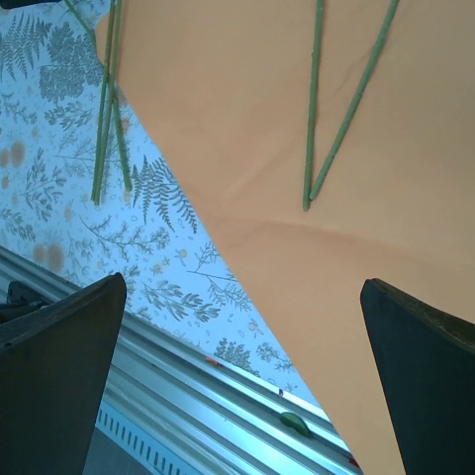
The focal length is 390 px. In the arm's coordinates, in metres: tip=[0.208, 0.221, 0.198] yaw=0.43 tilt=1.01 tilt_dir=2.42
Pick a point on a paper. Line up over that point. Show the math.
Paper: at (442, 148)
Going straight down, the gripper lands at: (374, 264)
Gap right in the picture: about 0.049 m
Gap up in the picture: about 0.084 m
Picture right, in the arm's axes = (cos(yaw), sin(yaw)) = (cos(0.43), sin(0.43)) = (0.909, 0.417)
Picture up, in the arm's axes = (-sin(yaw), cos(yaw)) = (-0.417, 0.909)
Move = gap right * picture right + gap up * picture up = 0.049 * (0.909, 0.417) + 0.084 * (-0.417, 0.909) = (0.010, 0.097) m
Target = tip + move = (0.208, 0.221) + (0.010, 0.097) = (0.218, 0.318) m
Distance to move = sqrt(0.010^2 + 0.097^2) = 0.098 m
Already lined up (within 0.02 m)? 0.098 >= 0.02, so no
